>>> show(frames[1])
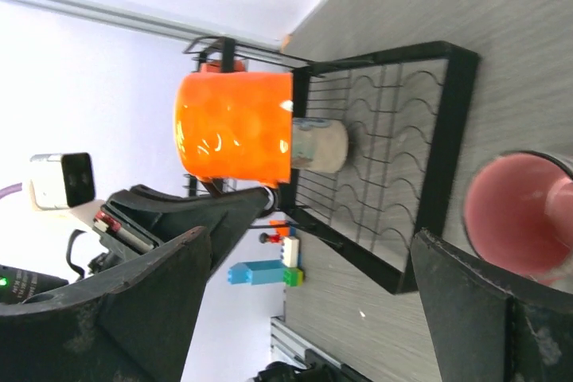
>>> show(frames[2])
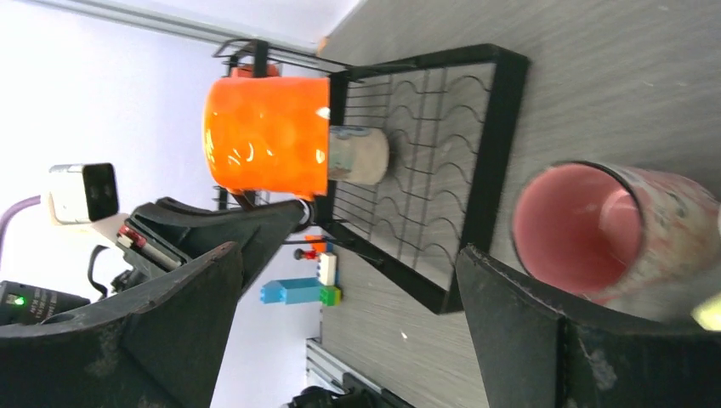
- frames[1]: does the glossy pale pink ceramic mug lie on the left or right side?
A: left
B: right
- B
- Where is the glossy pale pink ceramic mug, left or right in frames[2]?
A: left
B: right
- B
